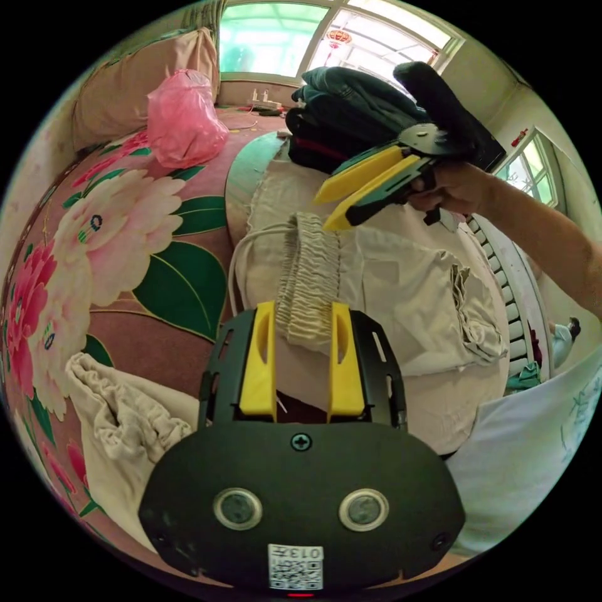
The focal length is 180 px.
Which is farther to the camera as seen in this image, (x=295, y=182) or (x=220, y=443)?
(x=295, y=182)

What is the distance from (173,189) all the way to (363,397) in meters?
0.535

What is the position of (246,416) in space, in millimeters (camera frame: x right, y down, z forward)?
(-23, 44, 61)

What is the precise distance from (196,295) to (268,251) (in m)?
0.134

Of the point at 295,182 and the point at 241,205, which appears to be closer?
the point at 241,205

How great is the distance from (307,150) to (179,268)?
14.97 inches

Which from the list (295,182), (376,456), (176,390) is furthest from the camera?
(295,182)

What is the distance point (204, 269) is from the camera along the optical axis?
10.16 inches

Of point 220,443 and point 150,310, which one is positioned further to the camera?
point 150,310

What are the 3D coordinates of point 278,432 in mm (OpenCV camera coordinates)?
(-8, 41, 48)

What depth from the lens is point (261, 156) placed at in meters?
0.310

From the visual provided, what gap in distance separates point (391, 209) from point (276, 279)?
0.428m

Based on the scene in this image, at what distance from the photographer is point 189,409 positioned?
0.509 ft

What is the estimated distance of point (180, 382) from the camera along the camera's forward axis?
0.186 meters

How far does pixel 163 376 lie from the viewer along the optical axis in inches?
7.14

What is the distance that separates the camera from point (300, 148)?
318 mm

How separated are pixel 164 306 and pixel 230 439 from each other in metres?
0.260

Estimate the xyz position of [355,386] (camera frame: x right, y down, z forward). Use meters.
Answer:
(0.022, 0.035, 0.070)

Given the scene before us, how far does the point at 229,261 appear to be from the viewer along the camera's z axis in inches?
10.75

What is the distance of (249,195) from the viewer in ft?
0.813

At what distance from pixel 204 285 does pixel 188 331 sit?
0.075 metres

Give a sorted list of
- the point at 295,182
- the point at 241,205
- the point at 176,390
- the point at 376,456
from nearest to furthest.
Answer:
the point at 376,456 < the point at 176,390 < the point at 241,205 < the point at 295,182

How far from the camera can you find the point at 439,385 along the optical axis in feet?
0.754
